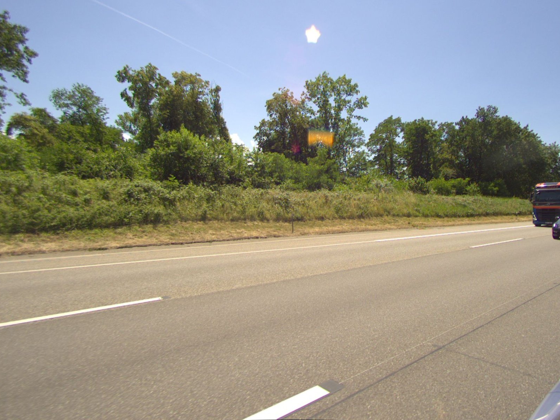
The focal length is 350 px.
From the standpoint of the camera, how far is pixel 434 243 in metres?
13.9

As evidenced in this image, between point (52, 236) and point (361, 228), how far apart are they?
15.5 meters

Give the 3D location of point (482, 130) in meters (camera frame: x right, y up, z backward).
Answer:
(38.28, 14.41, -64.14)

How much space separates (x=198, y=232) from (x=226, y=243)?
1803mm

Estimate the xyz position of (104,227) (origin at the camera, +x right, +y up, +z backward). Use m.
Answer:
(-6.94, -0.65, -14.05)

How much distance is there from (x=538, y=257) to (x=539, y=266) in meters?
2.10

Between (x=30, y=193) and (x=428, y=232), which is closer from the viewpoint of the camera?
(x=30, y=193)

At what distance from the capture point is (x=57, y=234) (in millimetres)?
12768

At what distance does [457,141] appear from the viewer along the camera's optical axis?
70943 mm

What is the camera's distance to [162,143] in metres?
20.5

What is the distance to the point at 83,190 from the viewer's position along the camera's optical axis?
15.2 metres

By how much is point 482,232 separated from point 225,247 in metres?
15.3

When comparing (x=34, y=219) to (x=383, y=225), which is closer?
(x=34, y=219)

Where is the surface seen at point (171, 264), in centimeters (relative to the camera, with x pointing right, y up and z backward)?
(-281, -135, -913)

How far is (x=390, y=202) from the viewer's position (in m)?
27.1

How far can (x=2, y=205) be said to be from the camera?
41.4 ft

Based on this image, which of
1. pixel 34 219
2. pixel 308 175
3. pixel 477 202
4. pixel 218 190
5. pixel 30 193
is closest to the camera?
pixel 34 219

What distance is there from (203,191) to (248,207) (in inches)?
101

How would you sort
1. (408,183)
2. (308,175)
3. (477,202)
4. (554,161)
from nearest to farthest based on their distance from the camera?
1. (308,175)
2. (477,202)
3. (408,183)
4. (554,161)

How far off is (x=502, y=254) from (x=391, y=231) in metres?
10.1

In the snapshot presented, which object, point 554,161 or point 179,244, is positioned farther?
point 554,161

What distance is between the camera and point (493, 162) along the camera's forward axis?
204ft

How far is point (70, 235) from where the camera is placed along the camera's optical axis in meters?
12.9
